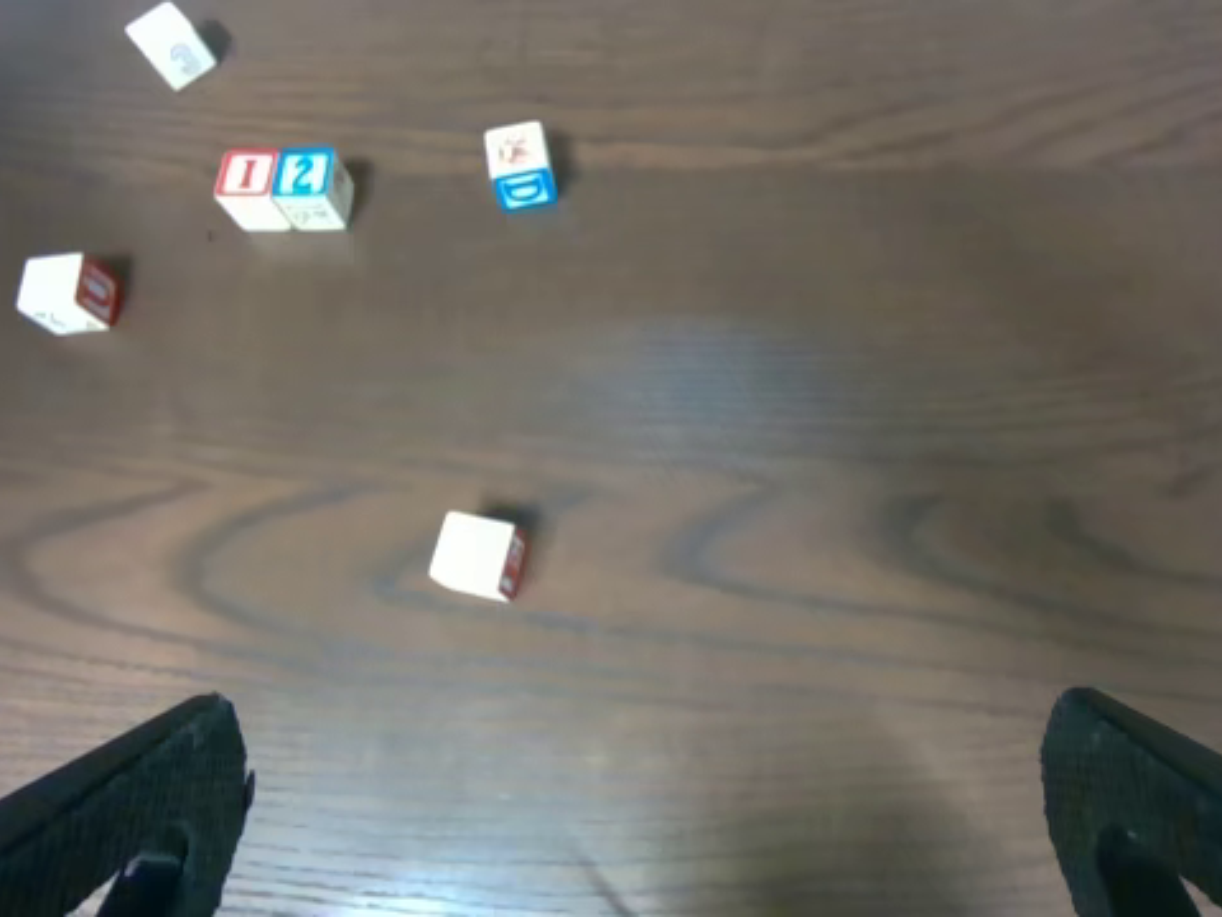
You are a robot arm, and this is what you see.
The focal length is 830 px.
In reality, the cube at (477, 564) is 3.8 centimeters wide.
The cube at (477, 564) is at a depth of 35.2 centimeters.
